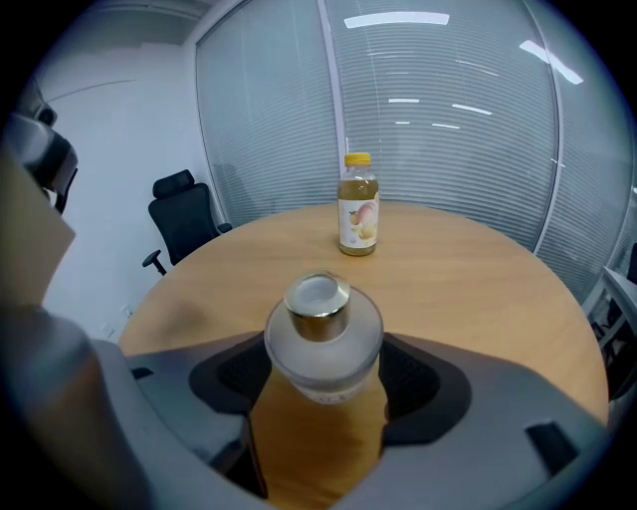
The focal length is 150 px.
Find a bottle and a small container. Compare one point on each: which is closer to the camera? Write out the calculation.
Bottle: at (359, 184), depth: about 20.5 cm
Small container: at (323, 334), depth: about 6.1 cm
Depths: 6.1 < 20.5
Closer to the camera: small container
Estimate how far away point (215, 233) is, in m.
1.103
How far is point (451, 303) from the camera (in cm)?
15.1
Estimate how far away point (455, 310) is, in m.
0.142
